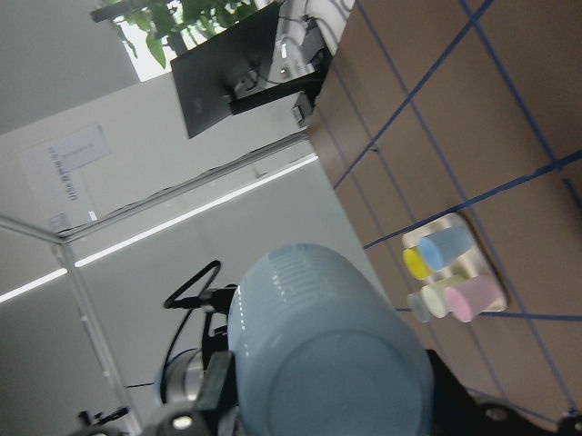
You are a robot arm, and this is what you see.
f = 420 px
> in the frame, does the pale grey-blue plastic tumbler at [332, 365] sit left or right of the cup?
Left
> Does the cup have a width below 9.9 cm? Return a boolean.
True
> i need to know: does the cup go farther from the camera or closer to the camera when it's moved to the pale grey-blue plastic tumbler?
Closer
